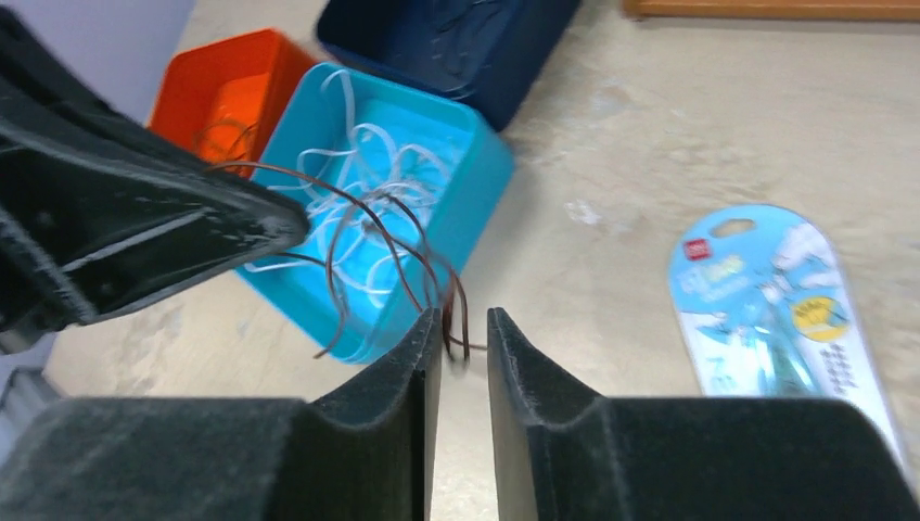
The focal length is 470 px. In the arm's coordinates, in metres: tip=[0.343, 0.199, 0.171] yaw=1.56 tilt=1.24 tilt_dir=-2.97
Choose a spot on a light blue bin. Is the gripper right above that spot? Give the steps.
Light blue bin: at (468, 200)
Going straight down, the gripper lands at: (592, 362)
Error right in the image ≈ -0.063 m
Error up in the image ≈ 0.103 m
Image right, in the arm's axes = (cos(yaw), sin(yaw)) = (cos(1.56), sin(1.56)) = (0.011, 1.000)
Image up, in the arm's axes = (-sin(yaw), cos(yaw)) = (-1.000, 0.011)
Move = error right · image right + error up · image up = -0.063 · (0.011, 1.000) + 0.103 · (-1.000, 0.011) = (-0.104, -0.062) m
Target = tip + move = (0.343, 0.199) + (-0.104, -0.062) = (0.239, 0.137) m
Length of the move = √((-0.104)² + (-0.062)²) = 0.121 m
Lined up (within 0.02 m)? 0.121 ≥ 0.02, so no
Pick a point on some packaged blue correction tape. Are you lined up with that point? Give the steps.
Packaged blue correction tape: at (755, 277)
Going straight down, the gripper lands at: (592, 362)
Error right in the image ≈ 0.092 m
Error up in the image ≈ 0.040 m
Image right, in the arm's axes = (cos(yaw), sin(yaw)) = (cos(1.56), sin(1.56)) = (0.011, 1.000)
Image up, in the arm's axes = (-sin(yaw), cos(yaw)) = (-1.000, 0.011)
Move = error right · image right + error up · image up = 0.092 · (0.011, 1.000) + 0.040 · (-1.000, 0.011) = (-0.039, 0.092) m
Target = tip + move = (0.343, 0.199) + (-0.039, 0.092) = (0.304, 0.291) m
Length of the move = √((-0.039)² + 0.092²) = 0.100 m
Lined up (within 0.02 m)? 0.100 ≥ 0.02, so no
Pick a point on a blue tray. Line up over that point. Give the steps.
Blue tray: at (464, 49)
Going straight down, the gripper lands at: (592, 362)
Error right in the image ≈ -0.080 m
Error up in the image ≈ 0.253 m
Image right, in the arm's axes = (cos(yaw), sin(yaw)) = (cos(1.56), sin(1.56)) = (0.011, 1.000)
Image up, in the arm's axes = (-sin(yaw), cos(yaw)) = (-1.000, 0.011)
Move = error right · image right + error up · image up = -0.080 · (0.011, 1.000) + 0.253 · (-1.000, 0.011) = (-0.254, -0.077) m
Target = tip + move = (0.343, 0.199) + (-0.254, -0.077) = (0.089, 0.122) m
Length of the move = √((-0.254)² + (-0.077)²) = 0.265 m
Lined up before moving (within 0.02 m)? 0.265 ≥ 0.02, so no
